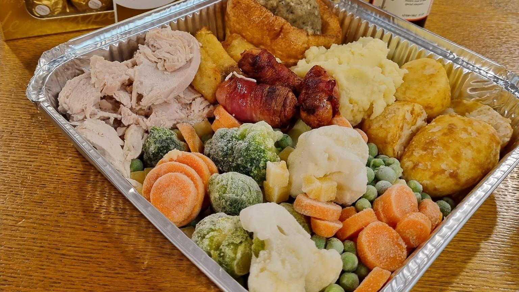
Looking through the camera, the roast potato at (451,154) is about 34.1 centimeters away.
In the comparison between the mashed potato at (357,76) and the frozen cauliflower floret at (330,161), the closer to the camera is the frozen cauliflower floret.
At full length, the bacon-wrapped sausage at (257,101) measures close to 5.2 centimeters.
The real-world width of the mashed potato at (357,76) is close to 6.4 centimeters.
